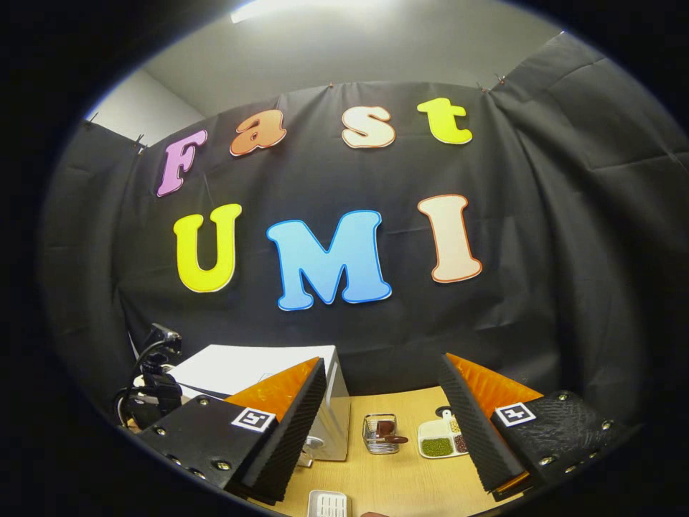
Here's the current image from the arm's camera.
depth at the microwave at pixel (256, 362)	18.3 in
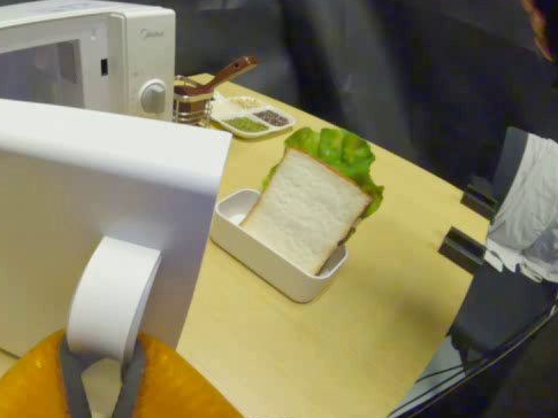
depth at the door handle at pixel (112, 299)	4.2 in
